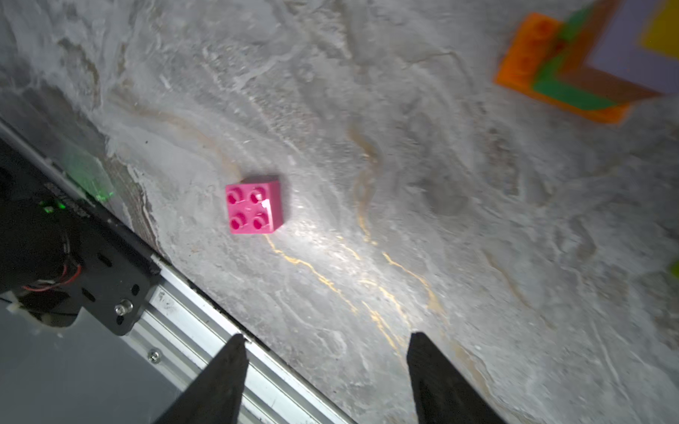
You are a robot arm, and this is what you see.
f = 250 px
Q: Estimate the real-world distance between the spot at (601, 315) and the spot at (468, 154).
A: Roughly 0.125 m.
Q: What is the distance between the camera and the spot at (303, 234)?
A: Roughly 0.184 m.
Q: Is distance camera to the spot at (468, 154) smaller than 0.07 m? Yes or no?
A: No.
Q: Checking: how far is the spot at (352, 105) from my camera right now?
A: Roughly 0.161 m.
Q: Work out how far the spot at (321, 145) is from the spot at (457, 325).
A: Roughly 0.149 m.
